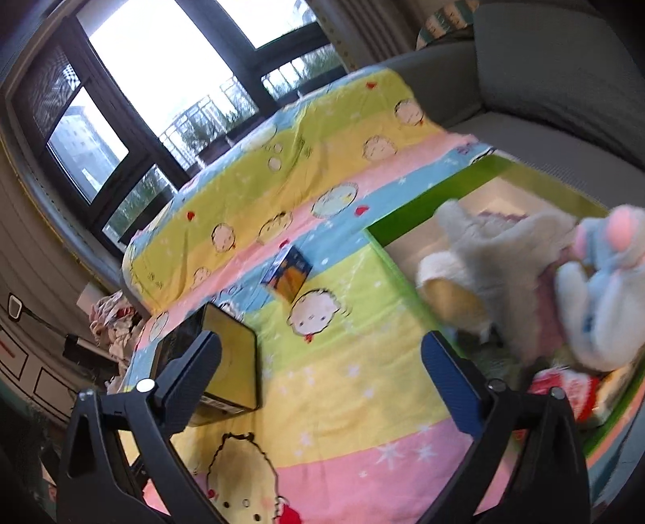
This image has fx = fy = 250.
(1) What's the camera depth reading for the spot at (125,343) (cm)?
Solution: 60.6 centimeters.
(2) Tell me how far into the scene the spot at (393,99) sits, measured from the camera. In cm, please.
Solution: 47.2 centimeters.
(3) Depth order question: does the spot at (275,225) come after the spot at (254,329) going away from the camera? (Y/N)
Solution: Y.
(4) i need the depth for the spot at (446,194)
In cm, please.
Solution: 24.2 centimeters.
